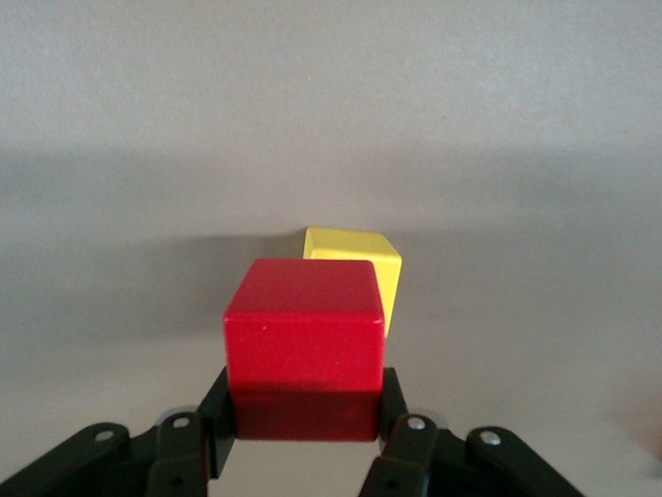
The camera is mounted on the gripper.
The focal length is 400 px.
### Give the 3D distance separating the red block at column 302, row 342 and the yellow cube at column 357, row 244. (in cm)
Around 11.5 cm.

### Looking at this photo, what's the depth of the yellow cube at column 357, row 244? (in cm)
Around 23.0 cm.

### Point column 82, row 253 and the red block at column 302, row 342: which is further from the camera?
Point column 82, row 253.

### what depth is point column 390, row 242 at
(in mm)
Around 265 mm.

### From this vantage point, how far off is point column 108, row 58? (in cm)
Around 21.7 cm.

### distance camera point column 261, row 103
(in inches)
Around 9.1 in.

